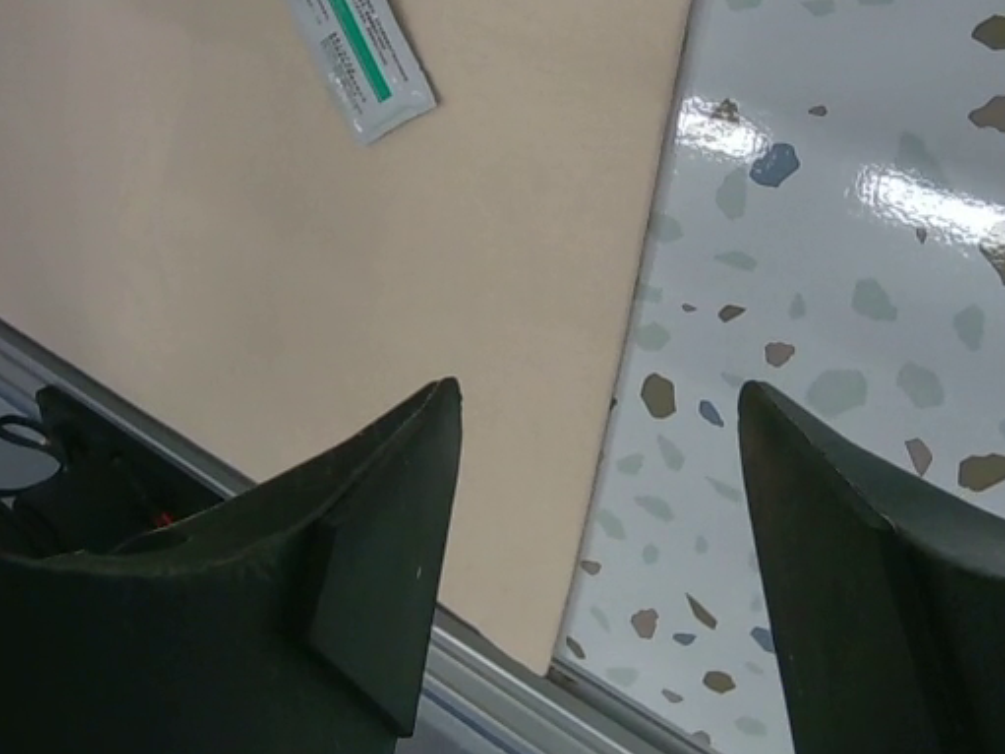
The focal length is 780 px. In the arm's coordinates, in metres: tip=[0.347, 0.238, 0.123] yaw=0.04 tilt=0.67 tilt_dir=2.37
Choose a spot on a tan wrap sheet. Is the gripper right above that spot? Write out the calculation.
Tan wrap sheet: pixel (177, 217)
Where the gripper would land: (776, 236)
Gap right in the image ≈ -0.303 m
Gap up in the image ≈ -0.036 m, after correcting for the viewing angle (in raw pixels, the point is above the landing spot)
Image right, in the arm's axes = (cos(yaw), sin(yaw)) = (cos(0.04), sin(0.04)) = (0.999, 0.040)
Image up, in the arm's axes = (-sin(yaw), cos(yaw)) = (-0.040, 0.999)
Move = gap right · image right + gap up · image up = -0.303 · (0.999, 0.040) + (-0.036) · (-0.040, 0.999) = (-0.301, -0.048) m
Goal = tip + move = (0.347, 0.238) + (-0.301, -0.048) = (0.046, 0.190) m
Length of the move = √((-0.301)² + (-0.048)²) = 0.305 m
Lined up (within 0.02 m)? 0.305 ≥ 0.02, so no
